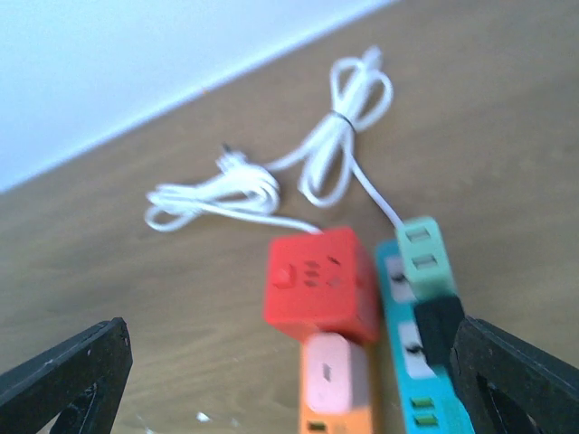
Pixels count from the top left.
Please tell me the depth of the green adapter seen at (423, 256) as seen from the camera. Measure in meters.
About 0.210 meters.

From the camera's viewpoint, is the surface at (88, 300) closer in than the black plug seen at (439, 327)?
no

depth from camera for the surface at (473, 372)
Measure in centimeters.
Looks like 8.5 centimeters.

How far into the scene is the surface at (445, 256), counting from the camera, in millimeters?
It's roughly 205 millimeters from the lens.

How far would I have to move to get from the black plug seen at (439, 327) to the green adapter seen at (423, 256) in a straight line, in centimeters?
Estimated: 4.3 centimeters.

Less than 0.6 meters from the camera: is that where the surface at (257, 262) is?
yes

